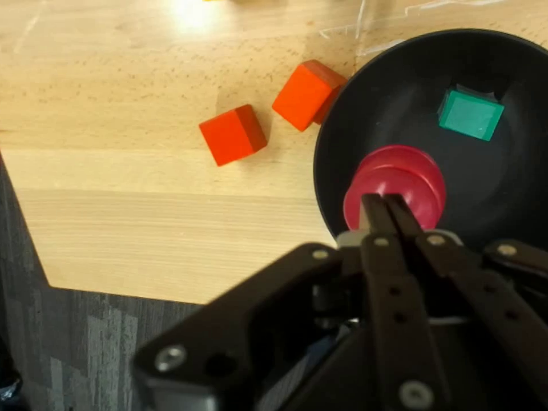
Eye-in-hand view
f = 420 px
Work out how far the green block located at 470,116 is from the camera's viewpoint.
I'd estimate 0.267 m.

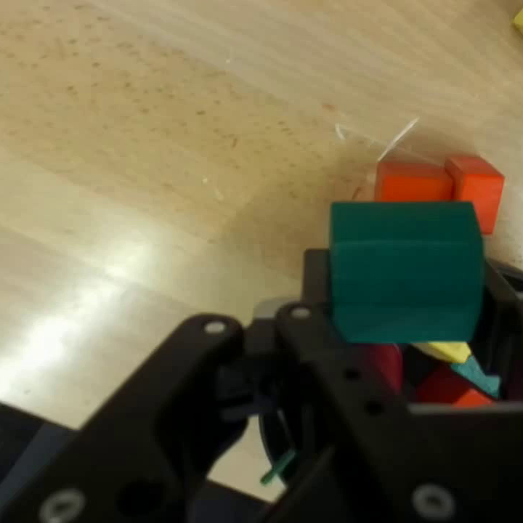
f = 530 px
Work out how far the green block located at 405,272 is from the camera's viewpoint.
I'd estimate 0.147 m.

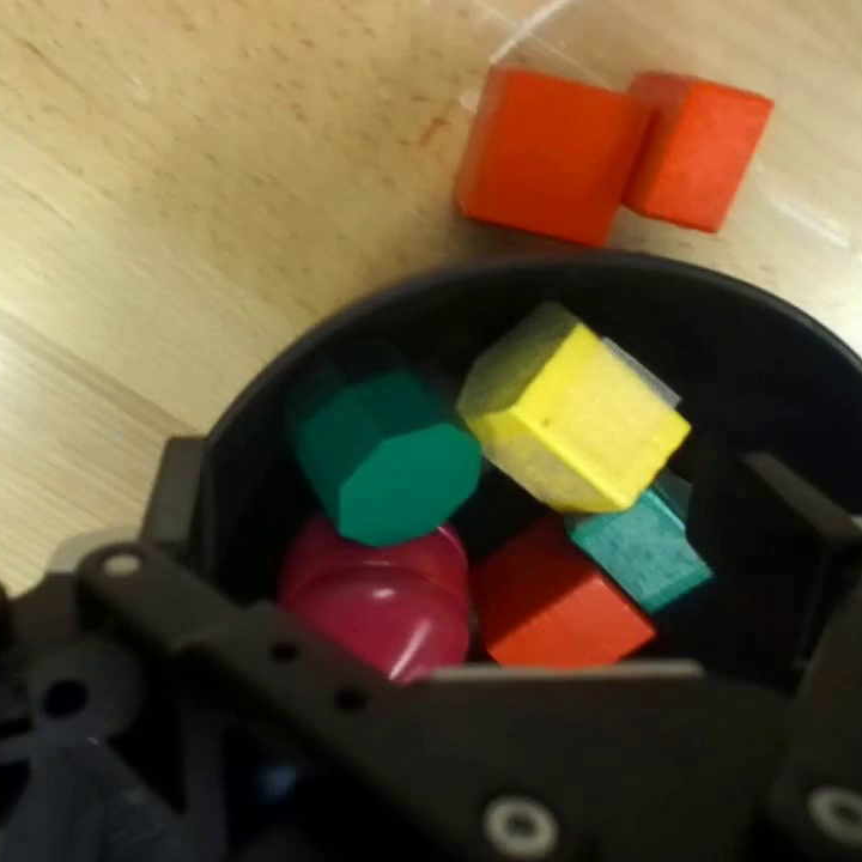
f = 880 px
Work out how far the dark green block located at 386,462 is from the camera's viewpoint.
I'd estimate 0.201 m.

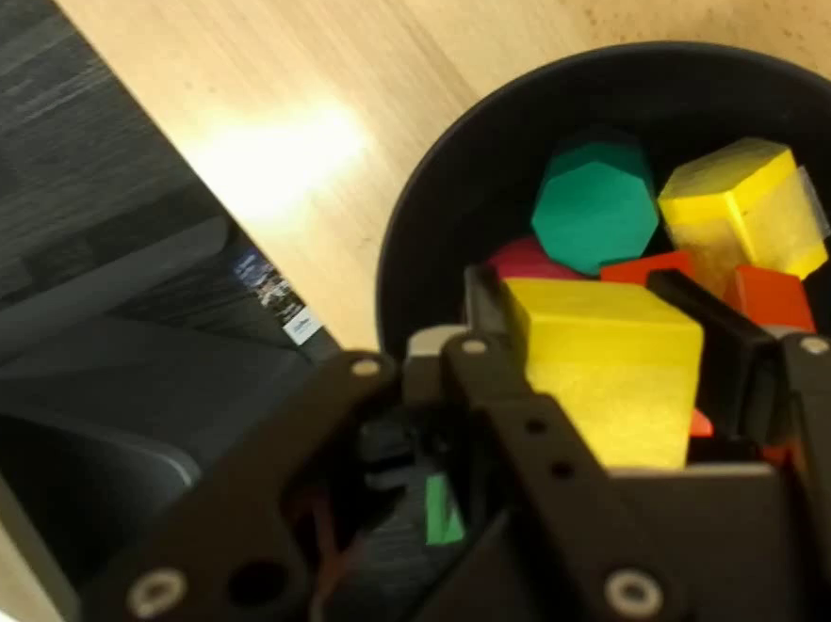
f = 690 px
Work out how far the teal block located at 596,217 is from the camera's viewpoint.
I'd estimate 0.224 m.

